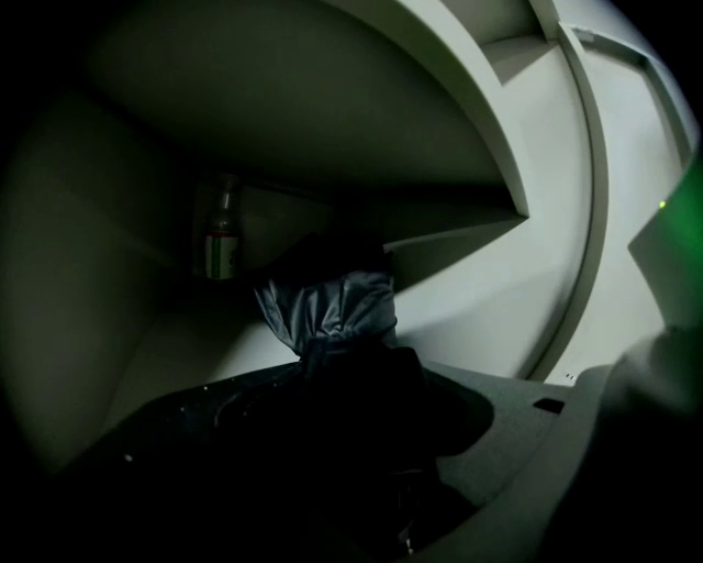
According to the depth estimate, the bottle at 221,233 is 23.6 centimeters from the camera.
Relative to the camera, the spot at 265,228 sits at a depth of 31.6 centimeters.
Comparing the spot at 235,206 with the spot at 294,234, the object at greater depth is the spot at 294,234.
